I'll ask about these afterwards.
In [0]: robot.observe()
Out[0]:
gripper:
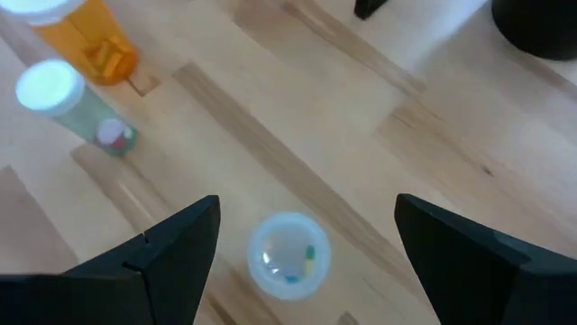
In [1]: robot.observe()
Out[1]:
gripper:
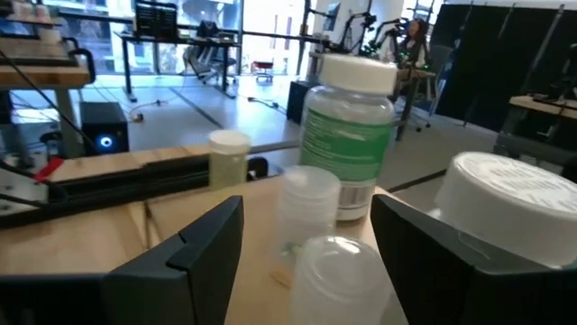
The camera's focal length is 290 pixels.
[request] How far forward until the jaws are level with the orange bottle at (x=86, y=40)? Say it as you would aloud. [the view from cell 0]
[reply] nine centimetres
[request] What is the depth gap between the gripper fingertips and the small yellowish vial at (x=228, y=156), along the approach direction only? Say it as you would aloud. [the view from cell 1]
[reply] seven centimetres
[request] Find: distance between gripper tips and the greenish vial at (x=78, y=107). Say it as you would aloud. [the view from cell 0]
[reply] twelve centimetres
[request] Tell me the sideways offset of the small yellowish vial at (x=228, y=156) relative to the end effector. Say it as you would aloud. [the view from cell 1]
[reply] five centimetres to the left
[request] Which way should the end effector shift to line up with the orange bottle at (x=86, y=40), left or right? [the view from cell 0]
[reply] left
